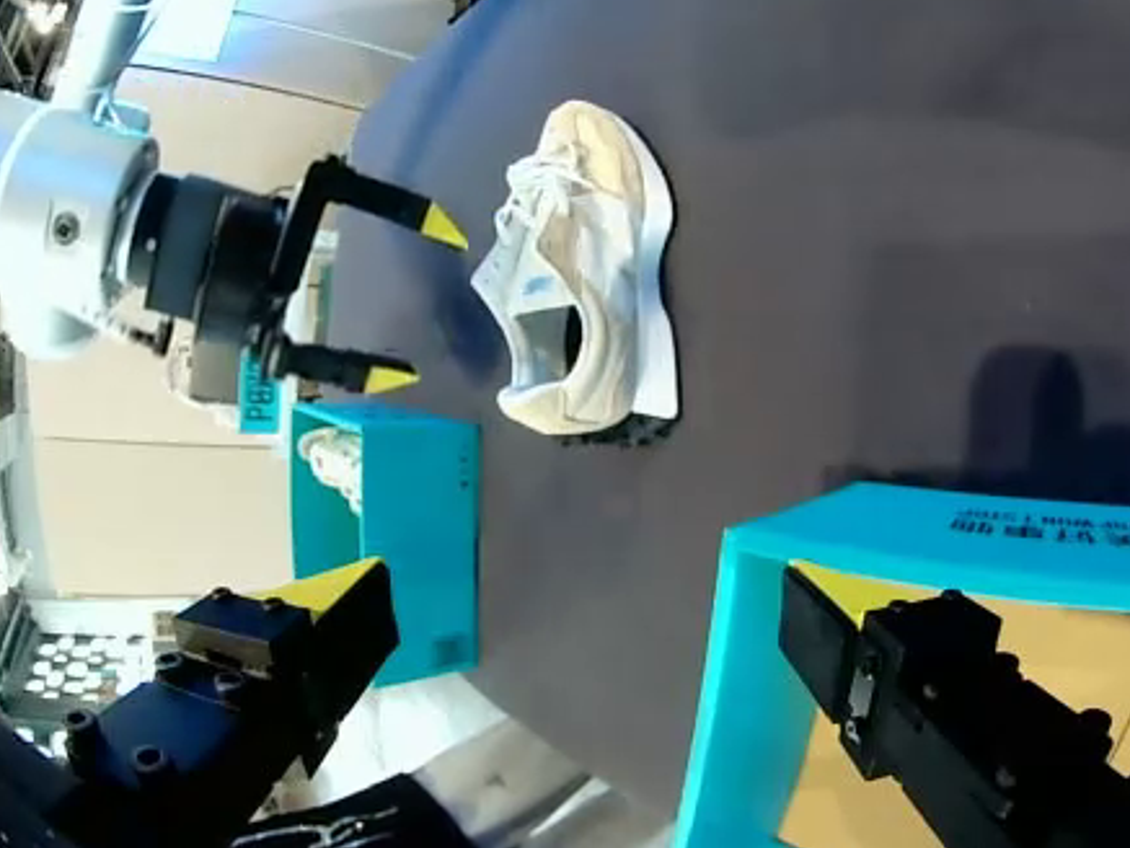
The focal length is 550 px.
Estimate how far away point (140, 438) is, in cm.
183.4
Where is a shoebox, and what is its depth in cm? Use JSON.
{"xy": [417, 526], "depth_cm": 54.0}
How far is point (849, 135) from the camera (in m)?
0.304
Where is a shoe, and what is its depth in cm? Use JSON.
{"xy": [567, 280], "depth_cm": 35.2}
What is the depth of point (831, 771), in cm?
26.2
